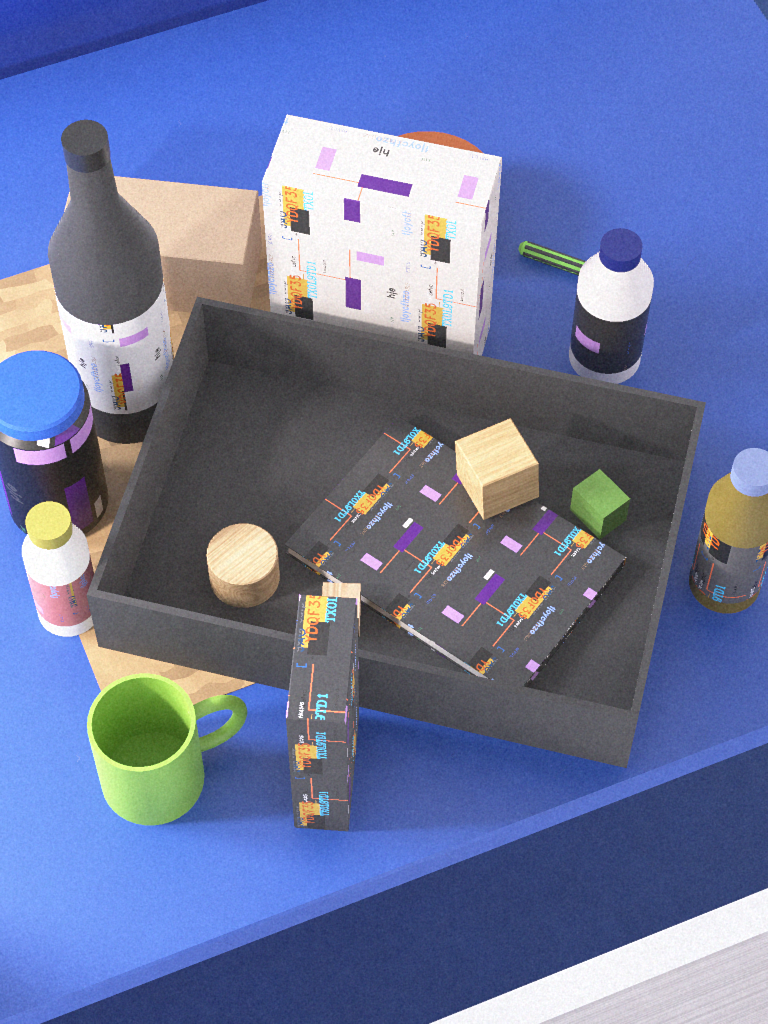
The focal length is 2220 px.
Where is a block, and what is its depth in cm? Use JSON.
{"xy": [600, 504], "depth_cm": 159.4}
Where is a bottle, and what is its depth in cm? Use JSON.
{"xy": [611, 309], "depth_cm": 160.9}
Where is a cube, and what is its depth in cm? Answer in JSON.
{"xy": [497, 468], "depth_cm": 157.5}
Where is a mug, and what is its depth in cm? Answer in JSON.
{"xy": [149, 737], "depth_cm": 153.1}
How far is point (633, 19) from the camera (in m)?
1.89
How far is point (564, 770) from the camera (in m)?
1.52
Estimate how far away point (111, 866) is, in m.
1.49
